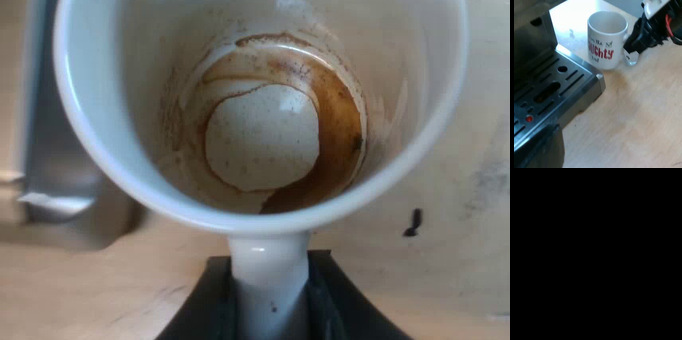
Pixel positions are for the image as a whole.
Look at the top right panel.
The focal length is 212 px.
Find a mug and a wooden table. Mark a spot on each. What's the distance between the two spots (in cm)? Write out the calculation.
Mug: at (607, 38), depth ≈ 39.9 cm
Wooden table: at (660, 102), depth ≈ 46.6 cm
Difference in the image plane ≈ 16.8 cm
Depth difference = 46.6 - 39.9 = 6.7 cm
Distance = √(difference in the image plane² + depth difference²) = √(16.8² + 6.7²) = 18.1 cm
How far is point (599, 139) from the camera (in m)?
0.394
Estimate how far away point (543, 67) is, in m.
0.405
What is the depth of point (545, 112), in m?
0.349
